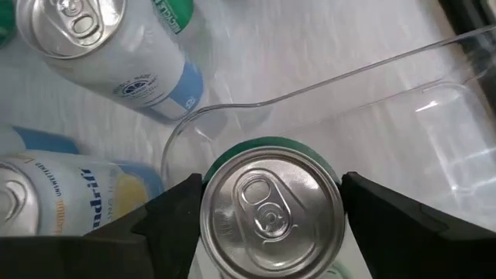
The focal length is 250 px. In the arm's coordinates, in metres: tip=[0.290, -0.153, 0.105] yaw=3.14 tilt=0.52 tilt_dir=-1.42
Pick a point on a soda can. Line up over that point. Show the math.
Soda can: at (273, 222)
Spot straight below the gripper: (276, 182)
Gap right in the image: about -0.001 m
Gap up in the image: about -0.014 m
Image right, in the arm's axes = (cos(yaw), sin(yaw)) = (cos(3.14), sin(3.14)) = (-1.000, 0.002)
Image up, in the arm's axes = (-sin(yaw), cos(yaw)) = (-0.002, -1.000)
Move = gap right * image right + gap up * image up = -0.001 * (-1.000, 0.002) + (-0.014) * (-0.002, -1.000) = (0.001, 0.014) m
Target = tip + move = (0.290, -0.153) + (0.001, 0.014) = (0.291, -0.139) m
Length of the move = sqrt(0.001^2 + 0.014^2) = 0.014 m
Lined up already (within 0.02 m)? 0.014 < 0.02, so yes
